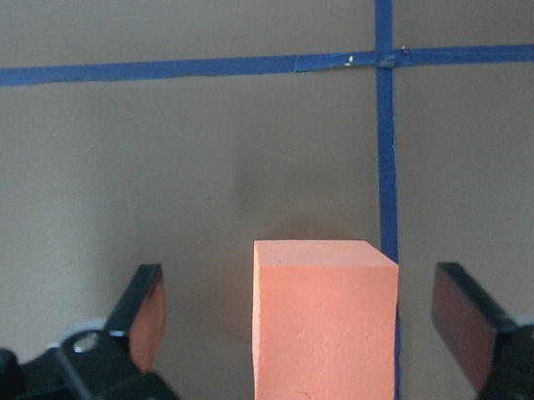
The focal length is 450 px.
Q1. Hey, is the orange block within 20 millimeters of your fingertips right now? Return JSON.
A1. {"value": false}

